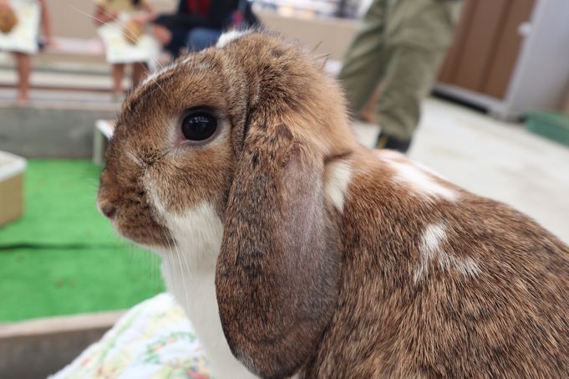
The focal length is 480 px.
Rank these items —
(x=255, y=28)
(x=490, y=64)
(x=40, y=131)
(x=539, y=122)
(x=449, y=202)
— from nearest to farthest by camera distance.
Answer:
(x=449, y=202) < (x=255, y=28) < (x=40, y=131) < (x=539, y=122) < (x=490, y=64)

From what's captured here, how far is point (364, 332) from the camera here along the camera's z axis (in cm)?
69

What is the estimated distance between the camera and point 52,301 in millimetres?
1697

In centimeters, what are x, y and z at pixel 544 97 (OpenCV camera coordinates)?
(315, -111, 579)

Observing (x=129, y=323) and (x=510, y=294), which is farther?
(x=129, y=323)

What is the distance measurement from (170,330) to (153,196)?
69cm

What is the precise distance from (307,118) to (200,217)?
216 mm

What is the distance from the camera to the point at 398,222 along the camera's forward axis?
708mm

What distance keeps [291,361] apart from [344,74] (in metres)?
2.08

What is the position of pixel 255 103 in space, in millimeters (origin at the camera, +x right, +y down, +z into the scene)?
(-43, -126, 701)

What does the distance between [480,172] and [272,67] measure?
10.6 ft

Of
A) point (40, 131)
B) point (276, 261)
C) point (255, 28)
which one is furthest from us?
point (40, 131)

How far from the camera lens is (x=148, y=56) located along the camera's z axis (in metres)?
2.94

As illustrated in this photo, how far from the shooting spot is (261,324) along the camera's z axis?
649 millimetres

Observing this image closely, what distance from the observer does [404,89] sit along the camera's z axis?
2344mm

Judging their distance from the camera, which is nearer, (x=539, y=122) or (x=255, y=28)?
(x=255, y=28)

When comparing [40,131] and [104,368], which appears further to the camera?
[40,131]

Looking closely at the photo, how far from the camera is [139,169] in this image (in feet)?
2.40

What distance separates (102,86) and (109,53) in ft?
2.74

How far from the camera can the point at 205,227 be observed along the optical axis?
722 millimetres

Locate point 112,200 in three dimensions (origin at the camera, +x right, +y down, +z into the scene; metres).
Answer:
(-0.27, 0.02, 0.76)

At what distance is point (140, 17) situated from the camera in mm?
3018

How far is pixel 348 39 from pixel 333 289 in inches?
217
